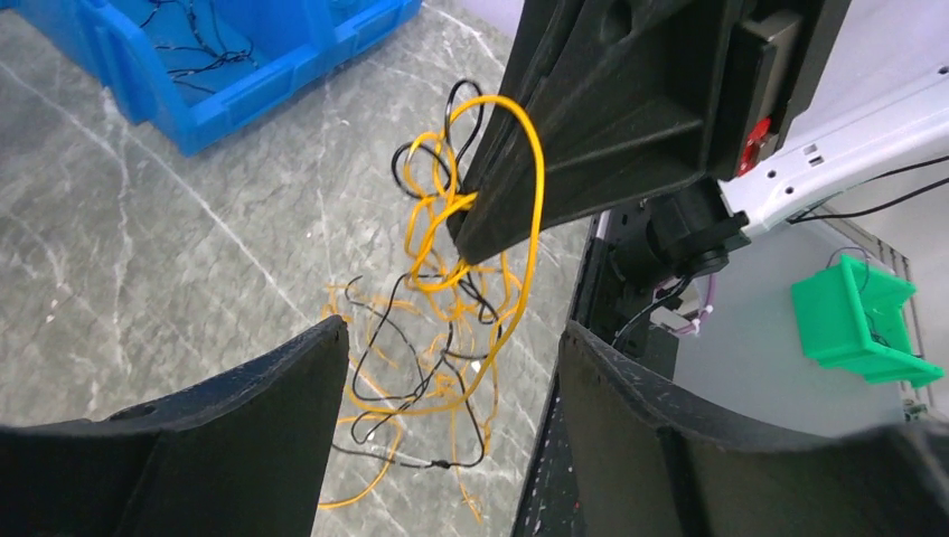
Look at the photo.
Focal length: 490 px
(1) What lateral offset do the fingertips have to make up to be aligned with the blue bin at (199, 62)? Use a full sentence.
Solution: To line the gripper up with the blue bin at (199, 62), it needs to move 241 millimeters left.
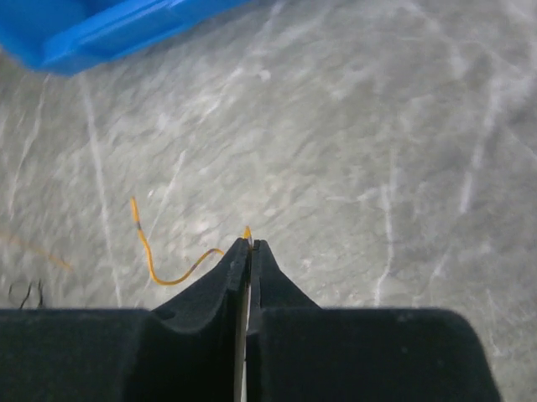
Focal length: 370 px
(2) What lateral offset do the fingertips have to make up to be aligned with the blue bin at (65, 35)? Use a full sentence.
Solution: To line the gripper up with the blue bin at (65, 35), it needs to move 122 millimeters left.
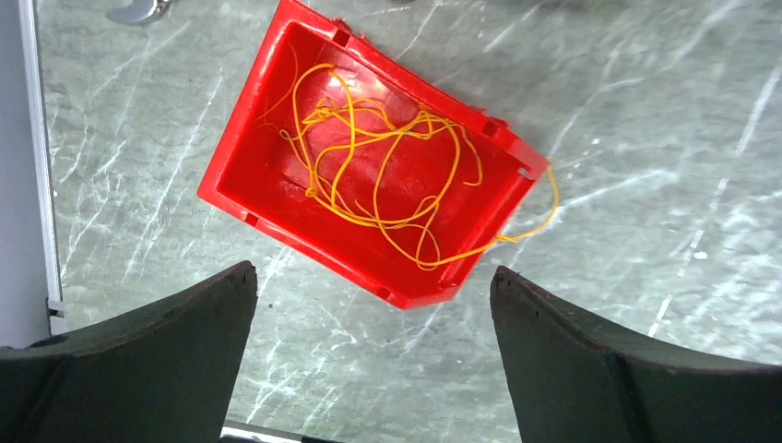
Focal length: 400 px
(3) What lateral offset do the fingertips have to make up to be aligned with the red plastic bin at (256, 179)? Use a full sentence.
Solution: To line the gripper up with the red plastic bin at (256, 179), it needs to move 83 millimeters left.
